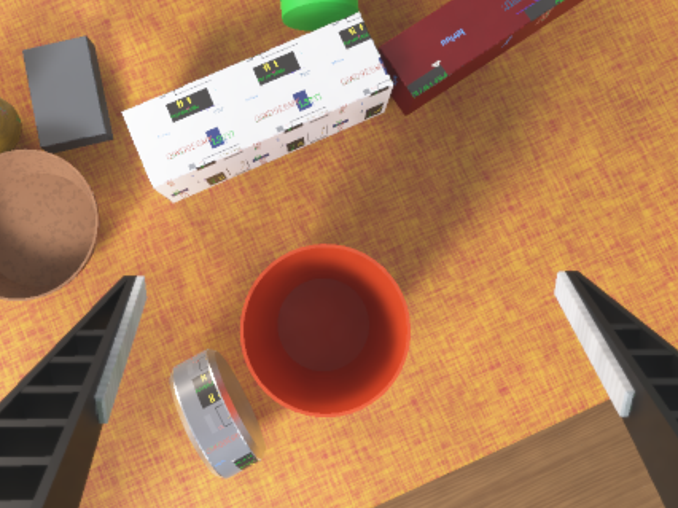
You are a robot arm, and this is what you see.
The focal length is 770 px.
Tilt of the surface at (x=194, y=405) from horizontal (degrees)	19
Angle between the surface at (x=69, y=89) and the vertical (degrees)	90
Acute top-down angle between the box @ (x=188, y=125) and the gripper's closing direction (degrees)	23
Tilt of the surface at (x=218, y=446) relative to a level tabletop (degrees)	25
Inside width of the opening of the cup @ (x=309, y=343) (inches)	4
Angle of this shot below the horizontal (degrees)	86
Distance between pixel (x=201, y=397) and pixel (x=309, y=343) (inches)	4
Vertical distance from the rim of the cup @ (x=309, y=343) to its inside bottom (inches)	6
